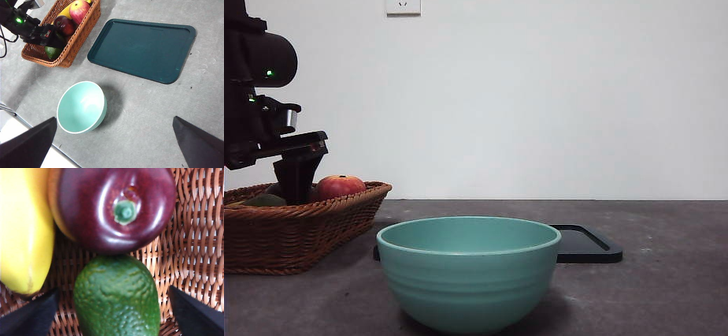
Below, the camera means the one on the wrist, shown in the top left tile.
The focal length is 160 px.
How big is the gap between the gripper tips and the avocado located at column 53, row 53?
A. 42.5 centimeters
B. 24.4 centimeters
A

